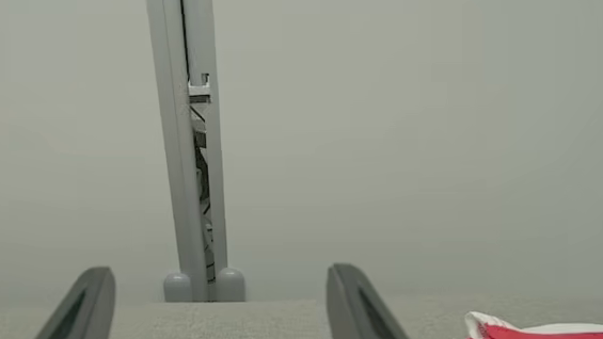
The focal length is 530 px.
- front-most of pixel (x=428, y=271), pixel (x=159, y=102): pixel (x=159, y=102)
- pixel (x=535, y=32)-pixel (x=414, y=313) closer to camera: pixel (x=414, y=313)
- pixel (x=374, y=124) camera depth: 26 inches
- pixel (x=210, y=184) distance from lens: 27 inches
